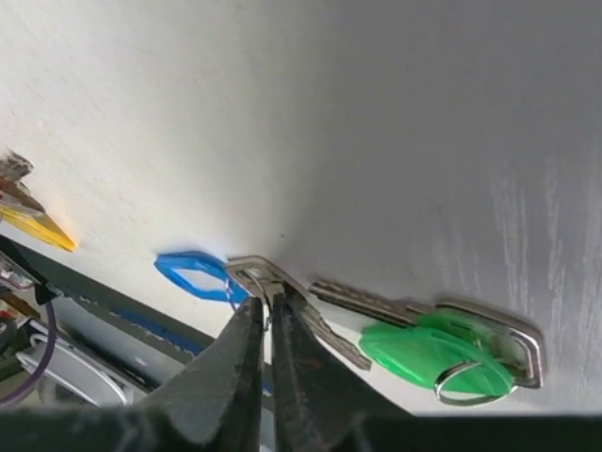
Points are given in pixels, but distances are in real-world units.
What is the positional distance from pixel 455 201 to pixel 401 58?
25 mm

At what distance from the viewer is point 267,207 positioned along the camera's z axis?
0.371ft

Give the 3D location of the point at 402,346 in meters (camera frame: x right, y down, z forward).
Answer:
(0.022, 0.027, 0.125)

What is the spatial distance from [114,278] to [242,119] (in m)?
0.195

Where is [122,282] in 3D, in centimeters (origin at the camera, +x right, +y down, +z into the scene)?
(-8.5, 2.7, 26.2)

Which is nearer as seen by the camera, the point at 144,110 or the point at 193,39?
the point at 193,39

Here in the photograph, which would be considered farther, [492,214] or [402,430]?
[492,214]

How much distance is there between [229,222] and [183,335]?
180 mm

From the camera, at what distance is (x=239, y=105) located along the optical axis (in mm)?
88

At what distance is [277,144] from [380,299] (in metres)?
0.047

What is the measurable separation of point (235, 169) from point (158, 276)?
0.401 feet

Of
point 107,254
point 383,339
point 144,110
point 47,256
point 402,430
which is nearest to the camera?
point 402,430

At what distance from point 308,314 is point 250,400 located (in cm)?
6.6

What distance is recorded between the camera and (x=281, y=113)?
84 millimetres

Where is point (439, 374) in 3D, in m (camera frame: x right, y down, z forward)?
(0.030, 0.032, 0.123)

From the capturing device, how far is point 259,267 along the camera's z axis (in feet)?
0.465

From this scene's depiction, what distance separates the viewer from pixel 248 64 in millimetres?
79

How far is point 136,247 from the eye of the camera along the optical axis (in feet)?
0.641

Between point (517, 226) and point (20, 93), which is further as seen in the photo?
point (20, 93)

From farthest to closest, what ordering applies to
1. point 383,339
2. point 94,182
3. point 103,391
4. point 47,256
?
point 103,391, point 47,256, point 94,182, point 383,339

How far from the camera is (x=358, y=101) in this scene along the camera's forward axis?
0.240 feet

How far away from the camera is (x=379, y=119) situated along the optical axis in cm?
7.4

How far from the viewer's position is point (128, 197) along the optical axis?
0.154 m
